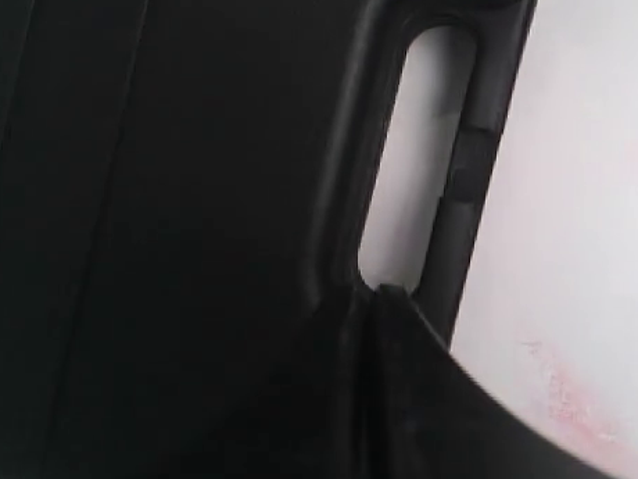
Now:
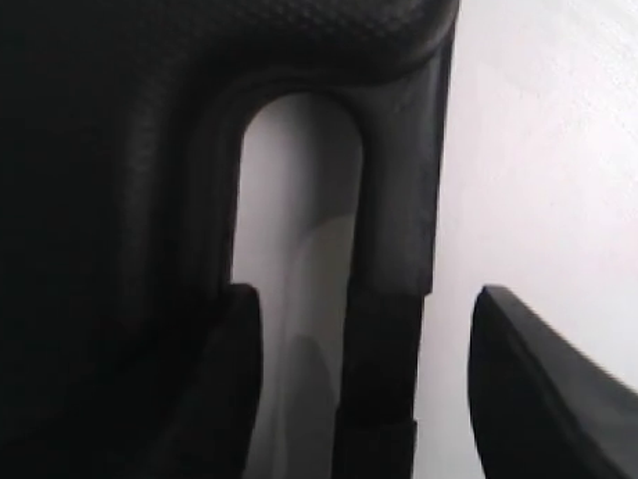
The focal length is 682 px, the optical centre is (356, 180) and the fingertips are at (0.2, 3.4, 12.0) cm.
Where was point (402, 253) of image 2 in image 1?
[490, 106]
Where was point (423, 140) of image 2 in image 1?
[511, 46]
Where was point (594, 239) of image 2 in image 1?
[617, 145]
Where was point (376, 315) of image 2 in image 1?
[467, 139]
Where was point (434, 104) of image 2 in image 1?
[521, 27]
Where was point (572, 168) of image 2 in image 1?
[610, 99]
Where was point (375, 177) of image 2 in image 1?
[478, 63]
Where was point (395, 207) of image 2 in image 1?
[487, 81]
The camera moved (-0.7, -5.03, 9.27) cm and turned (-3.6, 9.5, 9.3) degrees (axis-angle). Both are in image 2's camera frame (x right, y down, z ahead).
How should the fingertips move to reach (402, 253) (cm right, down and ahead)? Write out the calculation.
Match in image 1: (490, 106)
Lens distortion: small
Without the rotation = (490, 106) rotated by (3.6, -9.5, -9.3) degrees = (359, 53)
Disparity in y = 53 - 253 = -200 px
Pixels from centre = 53 - 180 = -127 px
Depth = (focal length × move down - pixels from centre × move ahead) / disparity = (682 × (-5.03) - (-127) × 9.27) / (-200) = (-3430.46 - (-1177.29)) / (-200) = -2253.17 / (-200) = 11.3 cm
Right of the camera = (x - centre x) × depth / focal length = (402 - 356) × 11.3 / 682 = 0.8 cm
Down from the camera = (y - centre y) × depth / focal length = (253 - 180) × 11.3 / 682 = 1.2 cm
From the fingertips = (right, down, depth) - fingertips = (0.8, 1.2, 11.3) - (0.2, 3.4, 12.0) = (0.6, -2.2, -0.7) cm
Between the fingers? no
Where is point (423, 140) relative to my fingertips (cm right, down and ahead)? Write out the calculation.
Match in image 1: (511, 46)
Lens distortion: small
Without the rotation = (511, 46) rotated by (3.6, -9.5, -9.3) degrees = (370, -10)
Disparity in y = -10 - 140 = -150 px
Pixels from centre = -10 - 180 = -190 px
Depth = (focal length × move down - pixels from centre × move ahead) / disparity = (682 × (-5.03) - (-190) × 9.27) / (-150) = (-3430.46 - (-1761.3)) / (-150) = -1669.16 / (-150) = 11.1 cm
Right of the camera = (x - centre x) × depth / focal length = (423 - 356) × 11.1 / 682 = 1.1 cm
Down from the camera = (y - centre y) × depth / focal length = (140 - 180) × 11.1 / 682 = -0.7 cm
From the fingertips = (right, down, depth) - fingertips = (1.1, -0.7, 11.1) - (0.2, 3.4, 12.0) = (0.9, -4.1, -0.9) cm
Between the fingers? no
